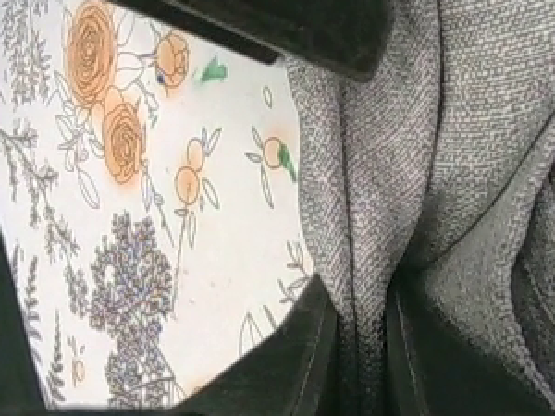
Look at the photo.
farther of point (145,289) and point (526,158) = Point (145,289).
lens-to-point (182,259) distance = 22.4 centimetres.
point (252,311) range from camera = 19.7 centimetres.
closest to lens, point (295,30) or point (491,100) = Point (295,30).
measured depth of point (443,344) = 10.1 centimetres.
